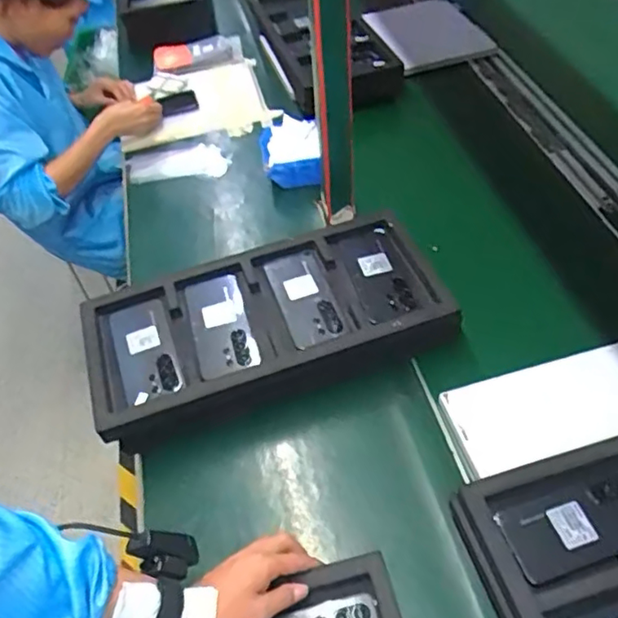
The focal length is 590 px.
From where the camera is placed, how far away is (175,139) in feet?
4.325

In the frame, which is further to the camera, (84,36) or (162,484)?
(84,36)

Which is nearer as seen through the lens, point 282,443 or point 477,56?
point 282,443

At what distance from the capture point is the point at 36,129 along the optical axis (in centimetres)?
117.0

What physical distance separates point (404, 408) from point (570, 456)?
0.212 meters

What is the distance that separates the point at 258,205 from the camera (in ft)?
3.649

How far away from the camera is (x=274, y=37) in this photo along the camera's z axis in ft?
4.739

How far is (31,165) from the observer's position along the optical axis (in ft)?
3.629

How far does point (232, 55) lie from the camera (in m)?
1.492

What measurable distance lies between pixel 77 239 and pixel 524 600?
123.2 cm

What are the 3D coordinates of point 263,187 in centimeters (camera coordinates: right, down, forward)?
(-8.7, -23.6, 114.0)

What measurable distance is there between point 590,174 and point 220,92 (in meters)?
0.822

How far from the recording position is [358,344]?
761 mm

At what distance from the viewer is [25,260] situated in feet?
6.997

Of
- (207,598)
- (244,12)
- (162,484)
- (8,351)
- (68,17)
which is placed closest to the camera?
(207,598)

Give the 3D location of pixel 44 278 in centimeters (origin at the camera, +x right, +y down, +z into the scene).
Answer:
(-93.4, -10.8, 207.8)

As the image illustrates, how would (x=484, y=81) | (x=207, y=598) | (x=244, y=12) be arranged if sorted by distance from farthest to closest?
(x=244, y=12) > (x=484, y=81) > (x=207, y=598)

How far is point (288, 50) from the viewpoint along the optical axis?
1.351 metres

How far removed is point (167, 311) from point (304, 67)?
0.724m

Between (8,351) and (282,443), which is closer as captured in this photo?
(282,443)

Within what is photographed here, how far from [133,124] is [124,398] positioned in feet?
2.351

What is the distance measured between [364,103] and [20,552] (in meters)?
1.205

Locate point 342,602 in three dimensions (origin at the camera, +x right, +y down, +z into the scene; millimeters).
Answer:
(36, 311, 631)
